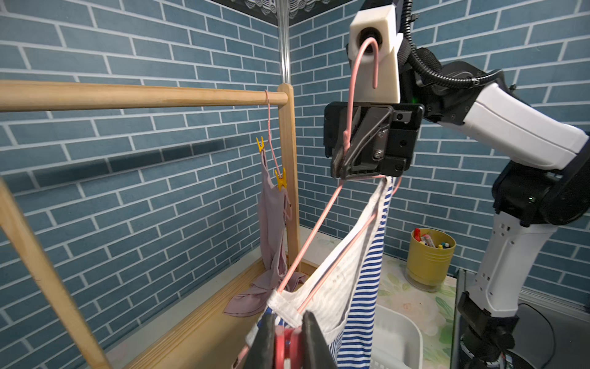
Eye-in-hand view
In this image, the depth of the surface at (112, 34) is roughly 46 cm.
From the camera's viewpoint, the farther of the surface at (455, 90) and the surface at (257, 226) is the surface at (257, 226).
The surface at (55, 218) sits 45 cm from the camera.
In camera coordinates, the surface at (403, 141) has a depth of 21 cm.
